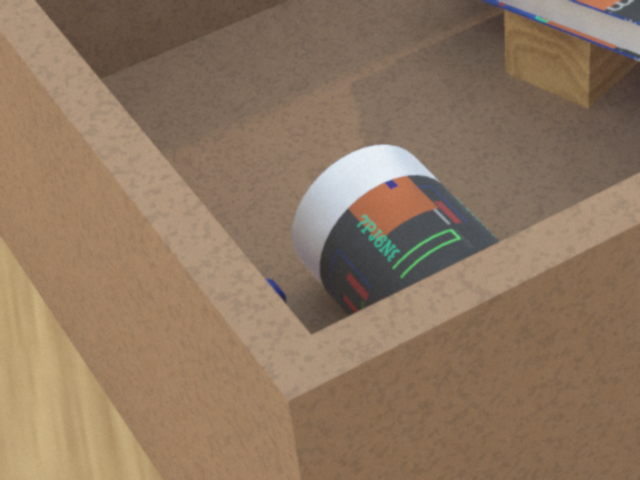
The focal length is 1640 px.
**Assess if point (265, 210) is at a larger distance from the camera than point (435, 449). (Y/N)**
Y

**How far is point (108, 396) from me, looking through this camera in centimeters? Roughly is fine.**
about 44cm

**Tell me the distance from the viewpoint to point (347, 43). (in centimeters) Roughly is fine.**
about 54cm

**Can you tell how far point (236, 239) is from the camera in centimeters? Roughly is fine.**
about 48cm

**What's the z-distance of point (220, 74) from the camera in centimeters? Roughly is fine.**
about 54cm

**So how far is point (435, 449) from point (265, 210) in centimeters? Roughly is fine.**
about 19cm

